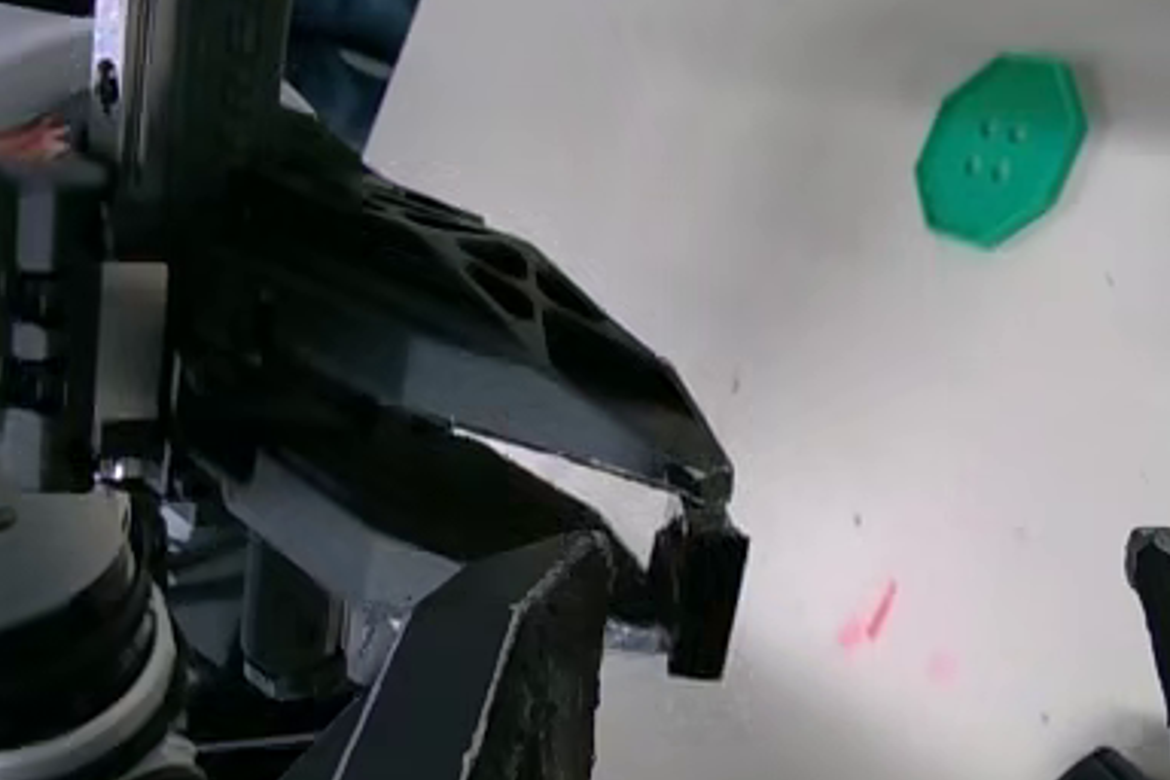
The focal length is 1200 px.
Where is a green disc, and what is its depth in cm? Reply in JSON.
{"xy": [1006, 135], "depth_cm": 26.7}
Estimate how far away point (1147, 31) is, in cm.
25.0
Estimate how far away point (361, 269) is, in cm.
13.5
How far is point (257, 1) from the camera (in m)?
0.137
